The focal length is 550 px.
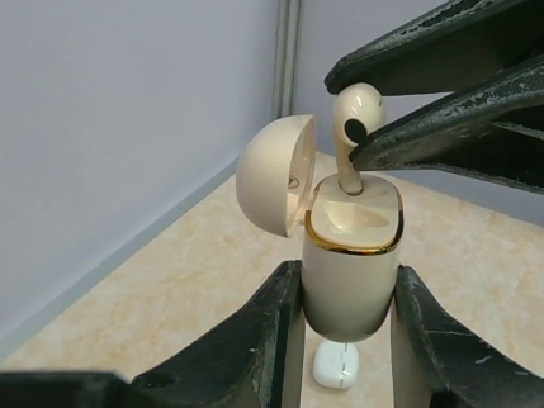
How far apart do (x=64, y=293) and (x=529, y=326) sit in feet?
1.78

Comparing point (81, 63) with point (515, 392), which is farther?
point (81, 63)

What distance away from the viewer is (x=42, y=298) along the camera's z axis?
642mm

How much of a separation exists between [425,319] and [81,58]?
1.822ft

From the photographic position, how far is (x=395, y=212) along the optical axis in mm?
126

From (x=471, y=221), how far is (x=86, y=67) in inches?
21.73

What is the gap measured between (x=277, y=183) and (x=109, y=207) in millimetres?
616

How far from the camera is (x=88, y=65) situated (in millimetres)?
593

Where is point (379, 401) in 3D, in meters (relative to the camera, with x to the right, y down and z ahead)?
(0.108, 0.197, 0.537)

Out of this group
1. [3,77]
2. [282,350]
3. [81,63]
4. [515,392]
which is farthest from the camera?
[81,63]

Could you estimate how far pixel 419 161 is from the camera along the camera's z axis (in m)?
0.15

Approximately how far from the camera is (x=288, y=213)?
0.12 m

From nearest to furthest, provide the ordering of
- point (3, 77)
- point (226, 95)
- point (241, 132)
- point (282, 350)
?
point (282, 350) → point (3, 77) → point (226, 95) → point (241, 132)

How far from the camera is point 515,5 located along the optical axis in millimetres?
130

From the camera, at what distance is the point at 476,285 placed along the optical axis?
2.233ft

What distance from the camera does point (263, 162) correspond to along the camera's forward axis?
0.12 m

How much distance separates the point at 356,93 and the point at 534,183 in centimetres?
7.3

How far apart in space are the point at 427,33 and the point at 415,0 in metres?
0.73

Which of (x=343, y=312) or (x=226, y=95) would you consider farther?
(x=226, y=95)

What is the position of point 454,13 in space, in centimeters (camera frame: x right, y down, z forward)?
(4.6, -4.8, 13.3)

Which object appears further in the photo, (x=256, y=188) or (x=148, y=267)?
(x=148, y=267)

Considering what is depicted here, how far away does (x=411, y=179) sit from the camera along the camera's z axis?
0.89 meters

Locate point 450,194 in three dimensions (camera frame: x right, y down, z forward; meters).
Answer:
(0.296, -0.016, 0.878)
